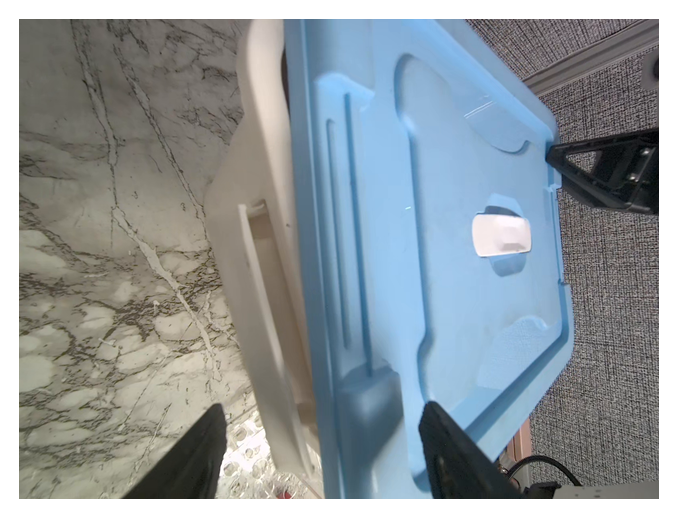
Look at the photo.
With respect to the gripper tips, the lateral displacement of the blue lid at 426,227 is two inches to the right.
